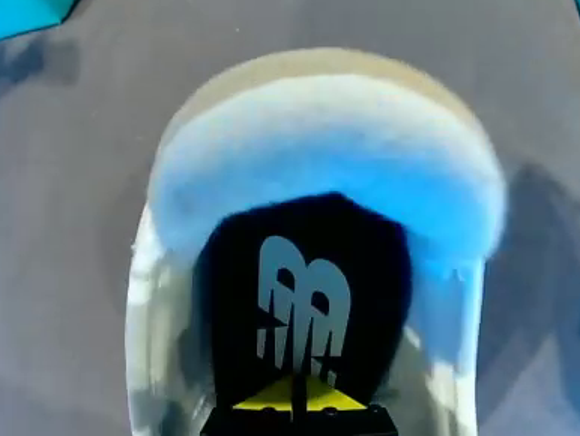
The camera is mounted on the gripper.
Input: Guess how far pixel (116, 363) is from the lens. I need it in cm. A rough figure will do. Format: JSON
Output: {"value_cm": 14}
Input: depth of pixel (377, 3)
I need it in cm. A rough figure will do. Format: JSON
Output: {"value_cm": 15}
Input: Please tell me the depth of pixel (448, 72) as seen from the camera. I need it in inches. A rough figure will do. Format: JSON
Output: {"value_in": 6}
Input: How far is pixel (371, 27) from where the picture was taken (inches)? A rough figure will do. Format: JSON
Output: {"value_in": 6}
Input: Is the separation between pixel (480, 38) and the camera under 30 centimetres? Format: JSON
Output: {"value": true}
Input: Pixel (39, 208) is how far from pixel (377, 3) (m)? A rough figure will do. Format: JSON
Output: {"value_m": 0.22}
